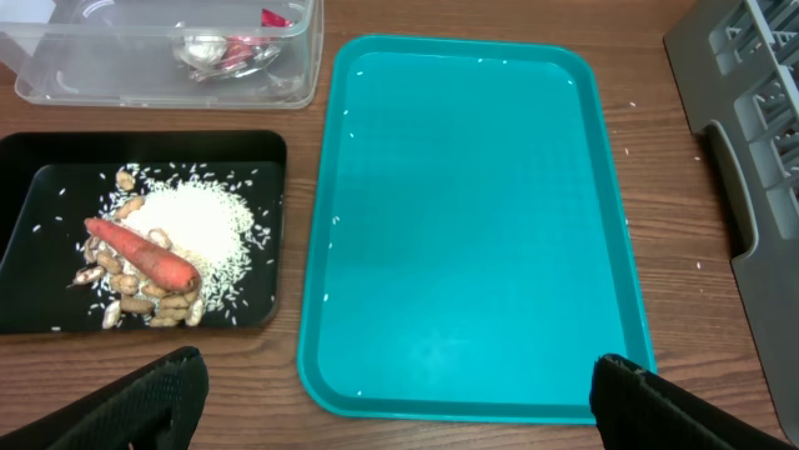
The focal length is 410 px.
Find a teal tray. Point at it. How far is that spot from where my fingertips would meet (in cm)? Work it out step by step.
Where the fingertips would meet: pixel (396, 369), depth ≈ 9.5 cm
Teal tray: pixel (472, 293), depth ≈ 37.4 cm
Forward = object depth - fingertip depth = 37.4 - 9.5 = 27.9 cm
Right of the fingertips ≈ 6.7 cm
Down from the fingertips ≈ 2.8 cm
Distance = √(forward² + right² + down²) = √(27.9² + 6.7² + 2.8²) = 28.8 cm
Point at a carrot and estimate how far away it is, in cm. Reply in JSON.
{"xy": [167, 269], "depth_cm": 32.2}
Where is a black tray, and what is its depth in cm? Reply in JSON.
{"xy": [51, 161], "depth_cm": 39.9}
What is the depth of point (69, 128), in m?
0.42
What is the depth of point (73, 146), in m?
0.39
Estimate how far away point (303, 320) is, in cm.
34.1
